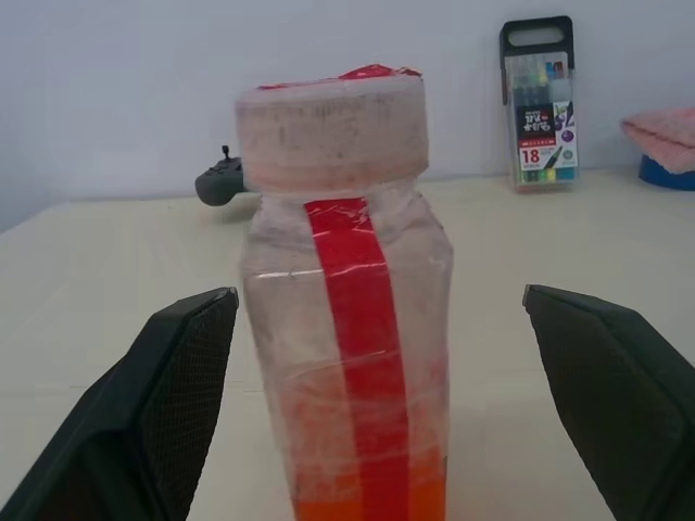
Depth reading at point (530, 45)? Measure in cm. -> 51.7
What's the camera depth reading for the bottle at (345, 327)? Measure in cm. -> 9.1
how far away is point (227, 300) from the camera in this shot
Measure in cm. -> 9.3
What's nearer the camera in this picture, point (172, 352) or point (388, 354)? -> point (172, 352)
Point (340, 259) further away than point (678, 359)? -> yes
Estimate the distance between the camera and point (191, 366). Measure in cm. -> 7.3
In three-dimensional space, how far apart are the bottle at (345, 327) and point (191, 366)? Measure in cm. -> 3.2
